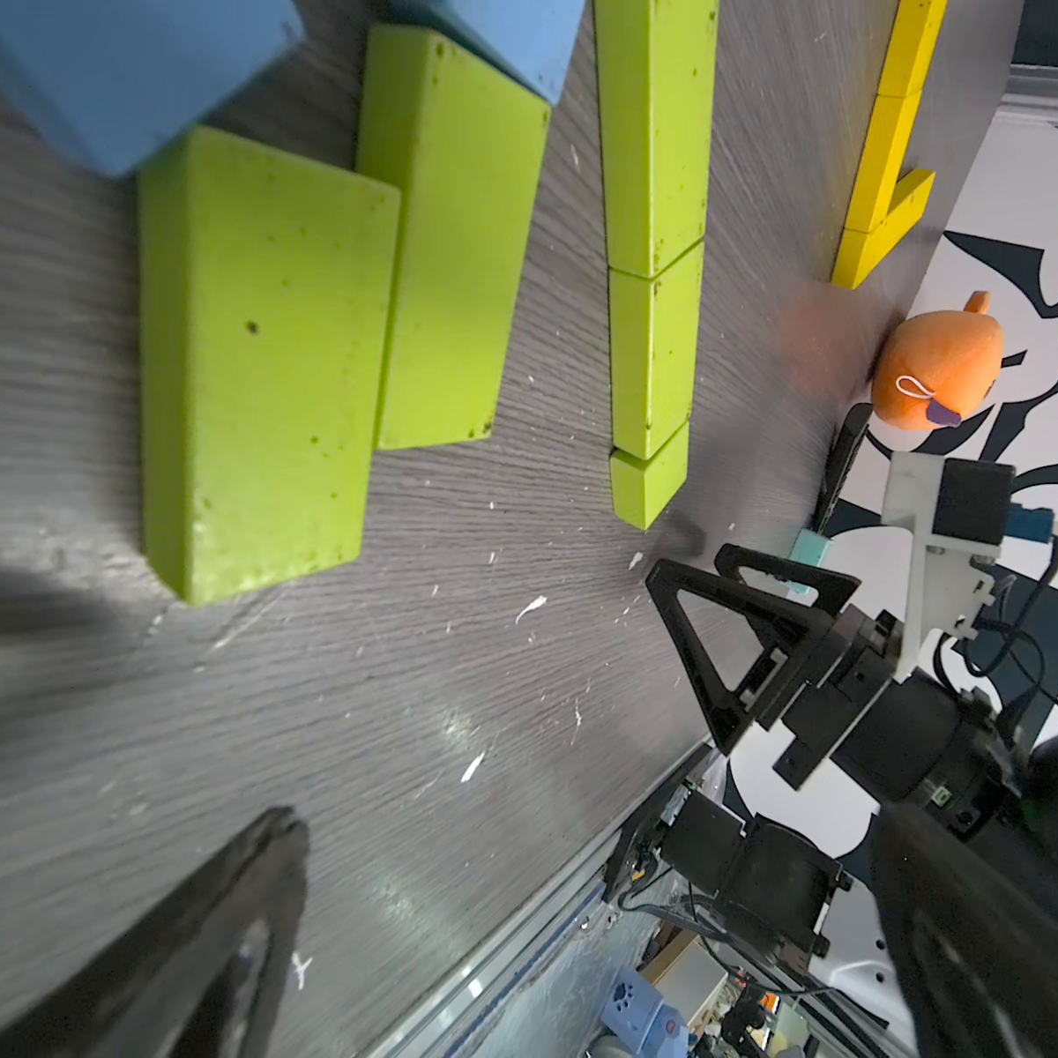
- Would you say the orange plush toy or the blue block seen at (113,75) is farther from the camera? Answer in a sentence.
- Of the orange plush toy and the blue block seen at (113,75), the one with the larger depth is the orange plush toy.
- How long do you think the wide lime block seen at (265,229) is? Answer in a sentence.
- At its longest, the wide lime block seen at (265,229) measures roughly 60 mm.
